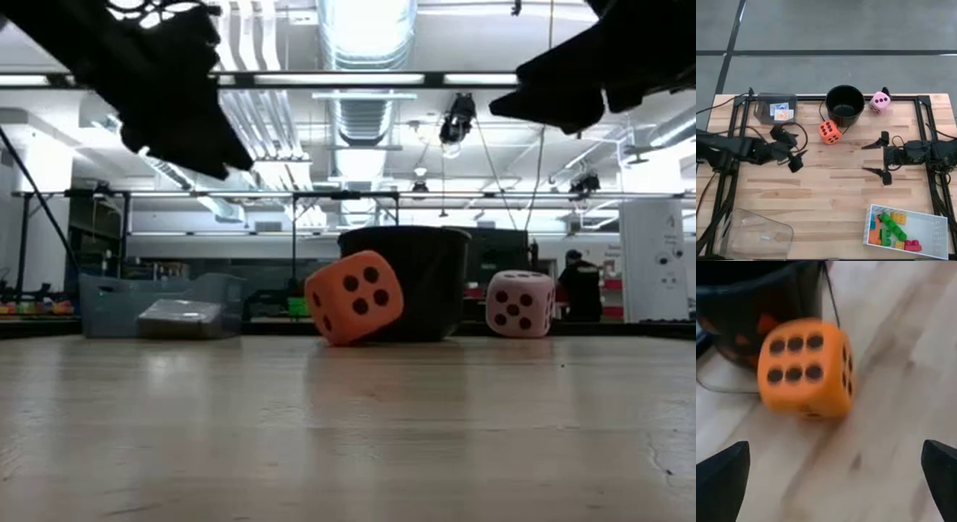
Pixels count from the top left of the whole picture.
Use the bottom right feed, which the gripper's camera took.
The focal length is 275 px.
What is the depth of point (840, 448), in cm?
28.8
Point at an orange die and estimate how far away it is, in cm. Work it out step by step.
Position in the image: (806, 368)
Edge pixels: (801, 413), (811, 319)
Size in pixels = sqrt((811 - 801)^2 + (413 - 319)^2) = 95 px
Real size: about 8.8 cm
Distance from the camera = focal length * real size / size in pixels = 275 * 8.8 / 95 = 25.5 cm
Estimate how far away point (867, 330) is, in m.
0.388
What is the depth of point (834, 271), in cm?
49.2
